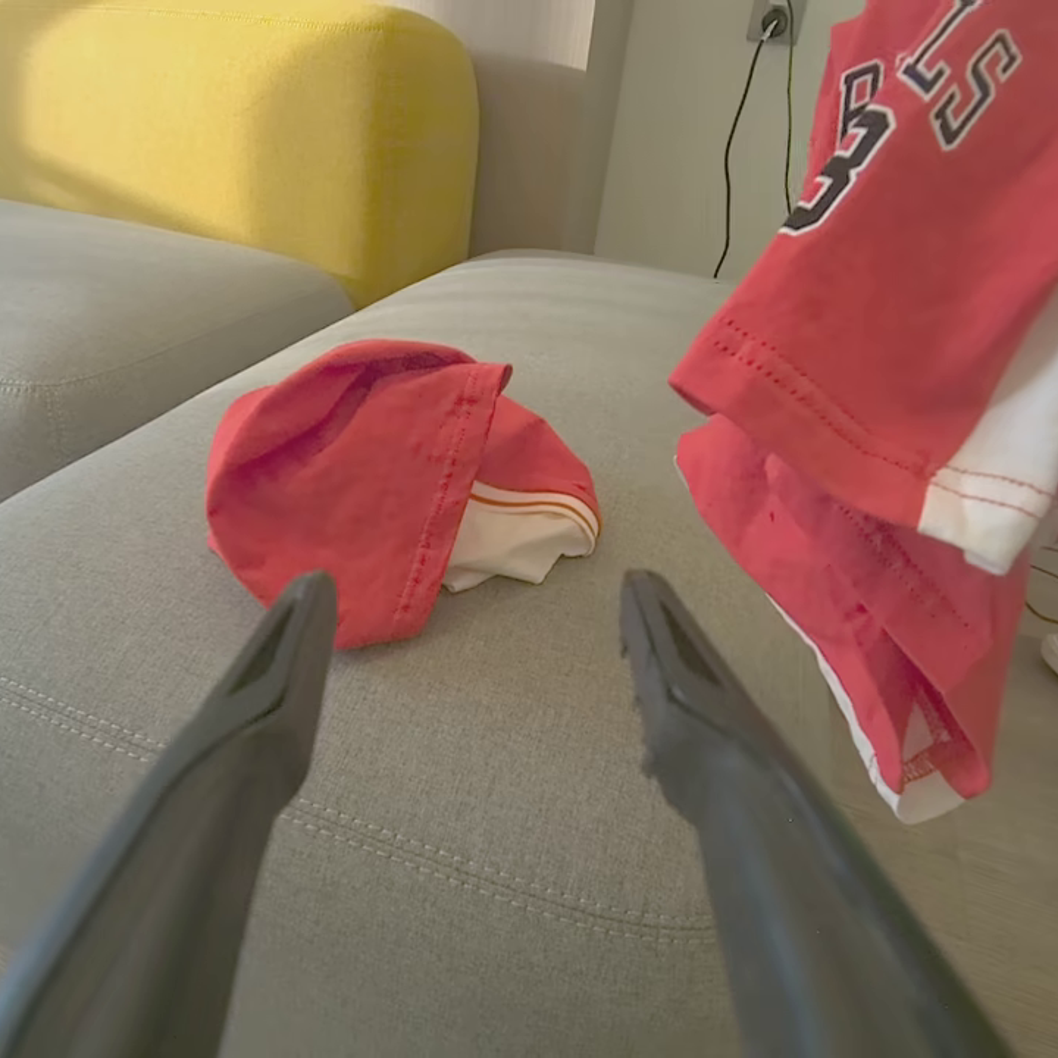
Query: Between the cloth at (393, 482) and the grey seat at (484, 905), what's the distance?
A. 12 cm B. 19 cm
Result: B.
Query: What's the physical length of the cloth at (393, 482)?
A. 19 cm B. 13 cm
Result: A.
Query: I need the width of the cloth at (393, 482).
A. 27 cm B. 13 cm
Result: B.
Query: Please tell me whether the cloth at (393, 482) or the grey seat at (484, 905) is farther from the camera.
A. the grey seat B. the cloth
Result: B.
